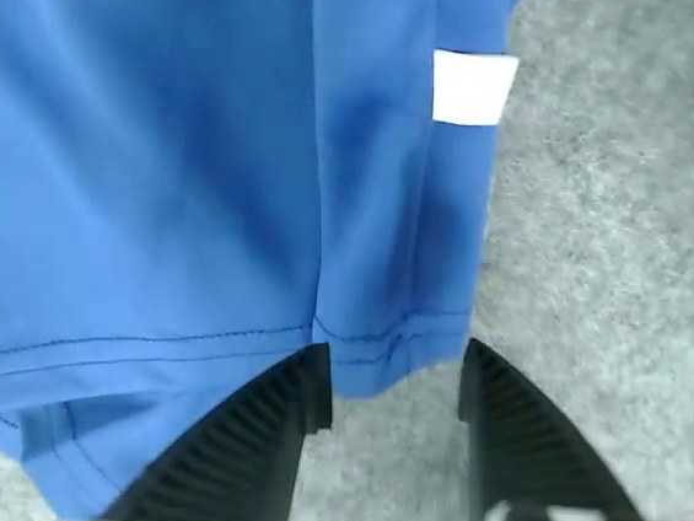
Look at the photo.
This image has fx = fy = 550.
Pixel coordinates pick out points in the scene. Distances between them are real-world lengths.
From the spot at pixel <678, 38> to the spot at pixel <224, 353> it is fifteen centimetres.
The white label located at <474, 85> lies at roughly thirteen centimetres from the camera.
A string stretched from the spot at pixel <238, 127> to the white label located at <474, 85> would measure six centimetres.
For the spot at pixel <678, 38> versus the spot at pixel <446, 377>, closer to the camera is the spot at pixel <678, 38>.
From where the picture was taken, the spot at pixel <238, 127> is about fifteen centimetres away.
